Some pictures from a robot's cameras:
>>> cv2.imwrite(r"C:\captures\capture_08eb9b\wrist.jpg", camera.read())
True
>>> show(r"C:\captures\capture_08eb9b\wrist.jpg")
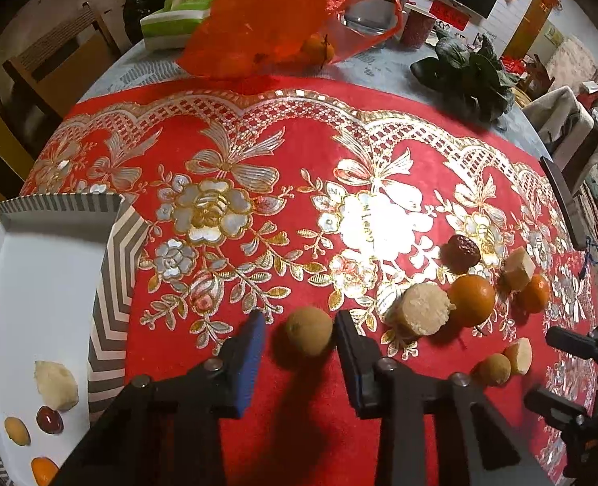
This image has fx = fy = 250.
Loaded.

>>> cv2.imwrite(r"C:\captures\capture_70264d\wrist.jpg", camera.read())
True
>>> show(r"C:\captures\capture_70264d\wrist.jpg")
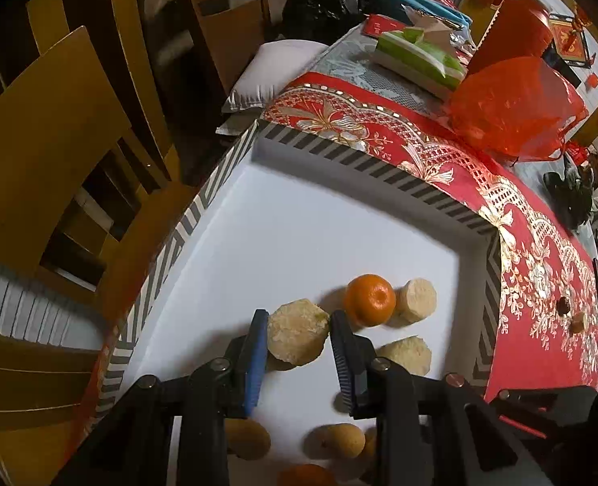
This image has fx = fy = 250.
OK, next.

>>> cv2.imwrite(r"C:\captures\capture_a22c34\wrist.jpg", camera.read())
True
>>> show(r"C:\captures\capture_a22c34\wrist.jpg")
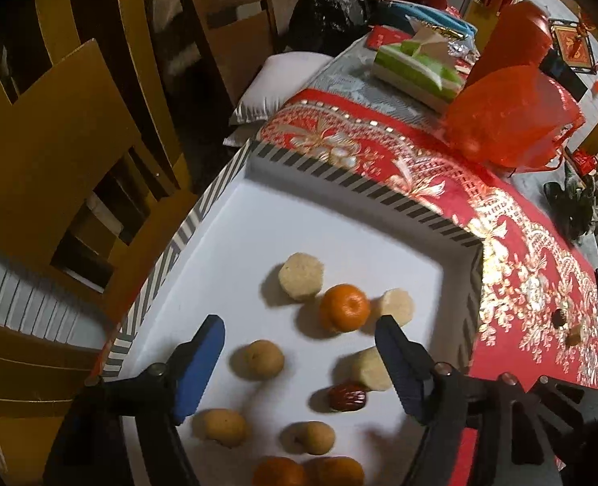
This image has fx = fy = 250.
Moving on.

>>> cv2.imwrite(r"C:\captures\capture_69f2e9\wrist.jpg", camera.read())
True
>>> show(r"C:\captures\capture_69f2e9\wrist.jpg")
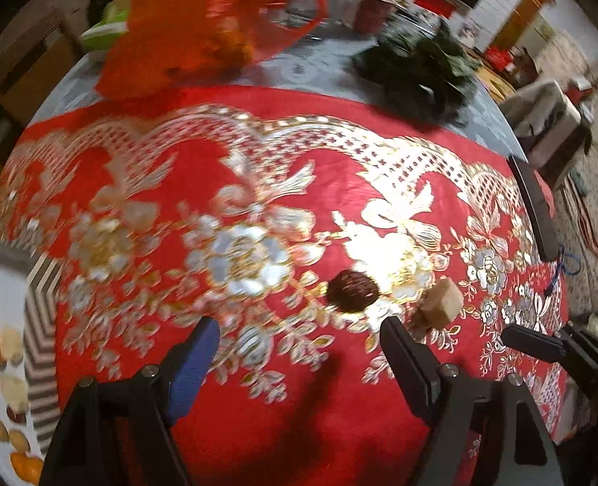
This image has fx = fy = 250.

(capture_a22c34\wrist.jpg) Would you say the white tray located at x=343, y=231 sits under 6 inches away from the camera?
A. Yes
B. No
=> B
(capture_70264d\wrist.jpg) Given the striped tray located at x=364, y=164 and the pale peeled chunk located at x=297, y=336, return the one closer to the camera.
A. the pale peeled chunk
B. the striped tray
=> A
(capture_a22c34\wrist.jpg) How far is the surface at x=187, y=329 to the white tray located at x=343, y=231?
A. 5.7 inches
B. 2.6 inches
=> A
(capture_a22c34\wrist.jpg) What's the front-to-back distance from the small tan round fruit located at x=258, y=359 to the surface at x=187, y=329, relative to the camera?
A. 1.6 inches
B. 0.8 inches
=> B
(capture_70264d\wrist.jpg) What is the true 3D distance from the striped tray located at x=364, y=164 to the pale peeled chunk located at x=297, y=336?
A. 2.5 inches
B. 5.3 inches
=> B
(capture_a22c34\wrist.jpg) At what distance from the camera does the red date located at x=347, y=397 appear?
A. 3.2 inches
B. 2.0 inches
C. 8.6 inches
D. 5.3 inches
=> D
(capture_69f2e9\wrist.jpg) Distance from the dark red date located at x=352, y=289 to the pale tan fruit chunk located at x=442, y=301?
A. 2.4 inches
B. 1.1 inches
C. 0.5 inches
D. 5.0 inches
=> A
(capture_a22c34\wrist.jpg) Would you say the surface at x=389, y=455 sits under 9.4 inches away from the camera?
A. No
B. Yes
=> B
